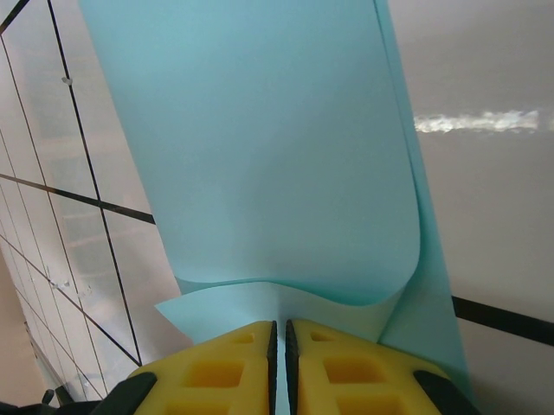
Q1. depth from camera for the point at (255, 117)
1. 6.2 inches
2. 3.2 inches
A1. 2

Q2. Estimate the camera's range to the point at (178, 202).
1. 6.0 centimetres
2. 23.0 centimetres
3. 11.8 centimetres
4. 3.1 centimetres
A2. 3

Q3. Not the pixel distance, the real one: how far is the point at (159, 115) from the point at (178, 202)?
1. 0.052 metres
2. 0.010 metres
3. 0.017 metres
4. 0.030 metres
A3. 4

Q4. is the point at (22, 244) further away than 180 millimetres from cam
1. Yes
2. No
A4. 1

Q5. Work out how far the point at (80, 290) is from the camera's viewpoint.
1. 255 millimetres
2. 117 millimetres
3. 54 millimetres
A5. 1

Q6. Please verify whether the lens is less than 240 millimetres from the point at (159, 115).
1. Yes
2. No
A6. 1

